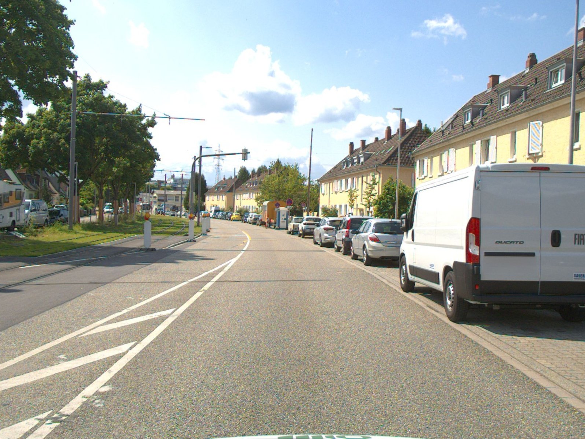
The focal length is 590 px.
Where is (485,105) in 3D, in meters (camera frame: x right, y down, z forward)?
(12.06, -6.79, 36.90)

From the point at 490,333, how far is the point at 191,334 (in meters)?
3.84

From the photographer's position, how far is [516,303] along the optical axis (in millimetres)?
8891

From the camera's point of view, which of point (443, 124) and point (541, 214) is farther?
point (443, 124)

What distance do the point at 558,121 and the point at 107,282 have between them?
19.8 meters

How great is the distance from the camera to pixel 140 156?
6773cm

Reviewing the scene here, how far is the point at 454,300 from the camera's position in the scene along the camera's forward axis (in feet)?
29.2

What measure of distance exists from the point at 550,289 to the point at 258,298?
4.92 metres

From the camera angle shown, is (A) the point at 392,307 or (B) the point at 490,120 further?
(B) the point at 490,120

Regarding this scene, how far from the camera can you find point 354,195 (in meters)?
60.6

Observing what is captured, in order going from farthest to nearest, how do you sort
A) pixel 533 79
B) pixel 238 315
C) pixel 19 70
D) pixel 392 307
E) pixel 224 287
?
pixel 533 79
pixel 19 70
pixel 224 287
pixel 392 307
pixel 238 315

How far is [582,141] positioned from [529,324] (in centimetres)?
1686

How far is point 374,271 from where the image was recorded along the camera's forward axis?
15831 millimetres

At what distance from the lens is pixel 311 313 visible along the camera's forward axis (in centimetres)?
910

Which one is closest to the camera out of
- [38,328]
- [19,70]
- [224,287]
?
[38,328]

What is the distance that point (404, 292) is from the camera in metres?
11.5

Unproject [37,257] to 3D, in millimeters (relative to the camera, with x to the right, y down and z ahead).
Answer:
(-8259, 1167, 19172)

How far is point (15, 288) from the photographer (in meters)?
11.9

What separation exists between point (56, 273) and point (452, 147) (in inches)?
1114

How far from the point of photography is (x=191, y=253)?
22817 mm

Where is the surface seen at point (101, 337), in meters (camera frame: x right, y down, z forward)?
(-2.32, 1.37, 7.19)

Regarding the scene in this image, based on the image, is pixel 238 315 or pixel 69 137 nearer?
pixel 238 315

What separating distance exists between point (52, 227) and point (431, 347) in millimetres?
32761
